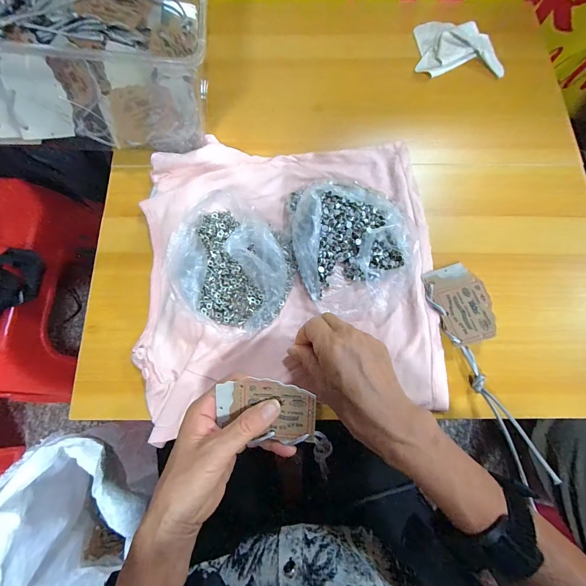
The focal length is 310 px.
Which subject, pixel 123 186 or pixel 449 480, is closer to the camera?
pixel 449 480

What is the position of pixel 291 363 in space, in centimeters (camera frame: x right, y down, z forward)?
(-0.2, 7.3, 31.9)

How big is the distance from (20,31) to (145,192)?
0.214 meters

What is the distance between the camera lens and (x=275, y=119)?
1.398ft

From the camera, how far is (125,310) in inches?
13.58

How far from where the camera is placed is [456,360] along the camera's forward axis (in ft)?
1.067

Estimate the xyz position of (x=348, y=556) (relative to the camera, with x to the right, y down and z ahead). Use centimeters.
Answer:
(5.0, 23.5, 27.4)

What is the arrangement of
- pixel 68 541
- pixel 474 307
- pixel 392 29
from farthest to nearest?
pixel 68 541, pixel 392 29, pixel 474 307

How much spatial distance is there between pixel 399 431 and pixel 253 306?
0.604 feet

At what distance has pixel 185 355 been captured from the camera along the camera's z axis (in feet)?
1.066

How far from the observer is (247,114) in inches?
16.47

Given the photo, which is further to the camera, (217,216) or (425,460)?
(217,216)

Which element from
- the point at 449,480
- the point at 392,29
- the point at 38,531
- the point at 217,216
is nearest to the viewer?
the point at 449,480

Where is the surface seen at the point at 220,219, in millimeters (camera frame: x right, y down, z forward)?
(-85, -85, 357)

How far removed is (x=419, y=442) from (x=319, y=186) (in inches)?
10.23

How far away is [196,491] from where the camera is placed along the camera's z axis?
234mm

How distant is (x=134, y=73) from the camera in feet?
1.251

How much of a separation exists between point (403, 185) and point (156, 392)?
1.187 ft

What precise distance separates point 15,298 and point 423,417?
0.521 metres

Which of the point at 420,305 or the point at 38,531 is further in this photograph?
the point at 38,531

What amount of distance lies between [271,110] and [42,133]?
0.911ft

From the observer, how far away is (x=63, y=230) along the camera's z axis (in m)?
0.508

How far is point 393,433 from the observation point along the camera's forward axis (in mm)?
230
